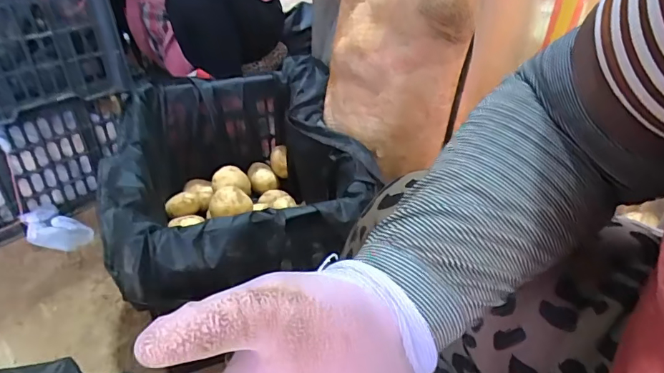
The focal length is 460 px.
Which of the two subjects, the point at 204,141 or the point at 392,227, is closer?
the point at 392,227

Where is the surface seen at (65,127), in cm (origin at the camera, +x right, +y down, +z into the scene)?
(-54.6, -12.1, 94.6)

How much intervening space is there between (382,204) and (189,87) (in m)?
0.67

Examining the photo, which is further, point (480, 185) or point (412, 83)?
point (412, 83)

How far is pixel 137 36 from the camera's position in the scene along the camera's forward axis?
120.8 cm

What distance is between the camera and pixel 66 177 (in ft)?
3.26

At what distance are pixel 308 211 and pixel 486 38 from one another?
0.43 metres

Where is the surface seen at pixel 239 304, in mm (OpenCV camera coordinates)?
(-41, 53, 206)

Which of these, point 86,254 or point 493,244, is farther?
point 86,254

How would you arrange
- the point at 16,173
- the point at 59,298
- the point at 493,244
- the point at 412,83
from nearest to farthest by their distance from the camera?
the point at 493,244, the point at 412,83, the point at 59,298, the point at 16,173

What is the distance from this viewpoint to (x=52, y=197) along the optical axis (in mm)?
989

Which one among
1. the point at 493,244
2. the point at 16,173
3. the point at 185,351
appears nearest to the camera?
the point at 185,351

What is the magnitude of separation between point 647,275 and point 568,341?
0.07 m

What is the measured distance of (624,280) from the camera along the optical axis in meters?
0.32

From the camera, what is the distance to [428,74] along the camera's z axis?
2.386 feet

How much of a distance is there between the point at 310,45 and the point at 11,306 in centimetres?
108.4

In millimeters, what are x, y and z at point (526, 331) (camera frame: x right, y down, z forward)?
(137, 102, 326)

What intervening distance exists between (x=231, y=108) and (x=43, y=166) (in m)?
0.41

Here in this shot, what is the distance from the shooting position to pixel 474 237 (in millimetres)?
260

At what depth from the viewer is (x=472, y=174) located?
284 millimetres

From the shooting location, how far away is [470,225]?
0.26 m

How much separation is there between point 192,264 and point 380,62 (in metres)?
0.41

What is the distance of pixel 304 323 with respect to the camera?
0.690 feet
